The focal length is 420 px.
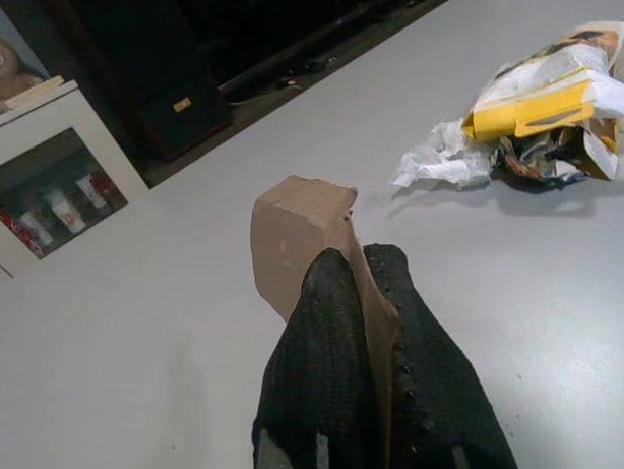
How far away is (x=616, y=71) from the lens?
0.321 m

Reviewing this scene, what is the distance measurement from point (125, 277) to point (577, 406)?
397mm

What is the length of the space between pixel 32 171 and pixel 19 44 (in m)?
0.430

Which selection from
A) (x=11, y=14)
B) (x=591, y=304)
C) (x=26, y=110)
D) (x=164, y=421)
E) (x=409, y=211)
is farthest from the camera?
(x=11, y=14)

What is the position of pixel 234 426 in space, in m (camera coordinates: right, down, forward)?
(-0.042, 0.104, 0.222)

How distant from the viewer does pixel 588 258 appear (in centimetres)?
21.9

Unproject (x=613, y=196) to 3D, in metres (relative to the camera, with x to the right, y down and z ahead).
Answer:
(0.182, -0.023, 0.248)

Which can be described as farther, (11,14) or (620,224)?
(11,14)

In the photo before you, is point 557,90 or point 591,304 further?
point 557,90

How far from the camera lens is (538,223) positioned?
10.02 inches

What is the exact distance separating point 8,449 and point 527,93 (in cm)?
43.0

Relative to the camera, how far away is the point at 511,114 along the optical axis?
0.281 m

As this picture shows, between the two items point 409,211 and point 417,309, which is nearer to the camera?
point 417,309

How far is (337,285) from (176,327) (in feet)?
0.877

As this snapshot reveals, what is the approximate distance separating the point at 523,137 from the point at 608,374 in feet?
0.540

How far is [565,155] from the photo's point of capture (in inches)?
10.82

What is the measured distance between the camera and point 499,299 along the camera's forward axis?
220mm

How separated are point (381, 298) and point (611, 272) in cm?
19.3

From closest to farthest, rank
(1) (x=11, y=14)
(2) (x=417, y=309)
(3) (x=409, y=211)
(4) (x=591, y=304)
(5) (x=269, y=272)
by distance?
(2) (x=417, y=309), (5) (x=269, y=272), (4) (x=591, y=304), (3) (x=409, y=211), (1) (x=11, y=14)

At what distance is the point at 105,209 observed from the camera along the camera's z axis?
102.7 cm

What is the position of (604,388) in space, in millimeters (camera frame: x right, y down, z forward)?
(118, 62, 165)

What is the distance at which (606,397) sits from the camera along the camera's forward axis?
162mm

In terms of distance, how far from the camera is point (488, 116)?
0.291 meters
